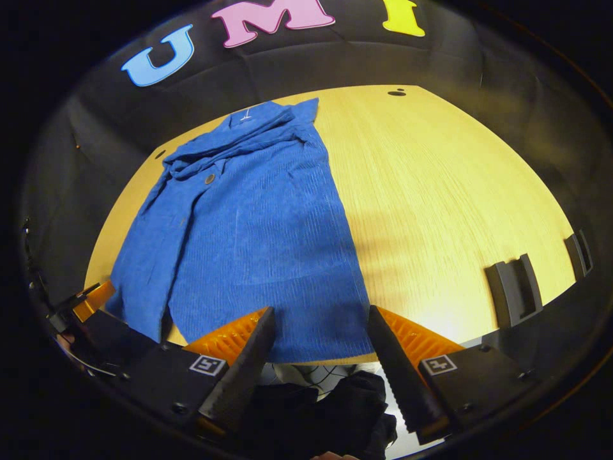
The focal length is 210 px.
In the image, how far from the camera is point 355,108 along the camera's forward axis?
0.391m

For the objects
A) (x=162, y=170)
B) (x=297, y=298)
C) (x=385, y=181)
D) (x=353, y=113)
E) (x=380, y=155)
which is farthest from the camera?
(x=162, y=170)

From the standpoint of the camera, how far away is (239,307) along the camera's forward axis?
17.9 cm

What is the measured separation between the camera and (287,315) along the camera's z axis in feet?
0.542

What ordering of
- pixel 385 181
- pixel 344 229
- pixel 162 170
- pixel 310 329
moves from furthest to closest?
1. pixel 162 170
2. pixel 385 181
3. pixel 344 229
4. pixel 310 329

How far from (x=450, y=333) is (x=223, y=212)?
0.988 ft

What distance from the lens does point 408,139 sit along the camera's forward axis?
279 millimetres

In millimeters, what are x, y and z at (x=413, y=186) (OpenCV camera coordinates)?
(131, -63, 222)

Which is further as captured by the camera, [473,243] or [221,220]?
[221,220]

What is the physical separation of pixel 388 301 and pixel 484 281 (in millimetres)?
106

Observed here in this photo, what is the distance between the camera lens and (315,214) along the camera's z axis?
0.732 ft

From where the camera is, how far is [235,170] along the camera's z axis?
0.951ft

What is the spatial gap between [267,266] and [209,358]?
13.6 cm

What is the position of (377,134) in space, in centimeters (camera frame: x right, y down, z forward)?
(12.1, -19.0, 30.3)

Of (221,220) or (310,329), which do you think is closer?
(310,329)

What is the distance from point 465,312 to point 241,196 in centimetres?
30.4

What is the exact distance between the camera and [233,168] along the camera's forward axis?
0.992 feet

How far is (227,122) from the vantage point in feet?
1.623

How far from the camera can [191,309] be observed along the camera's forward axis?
0.587ft

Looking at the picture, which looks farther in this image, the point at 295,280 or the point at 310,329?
the point at 295,280

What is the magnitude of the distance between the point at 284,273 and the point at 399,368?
14.2cm

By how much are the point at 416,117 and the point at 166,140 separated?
95.2 cm

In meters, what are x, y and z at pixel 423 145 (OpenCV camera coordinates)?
(0.185, -0.157, 0.263)
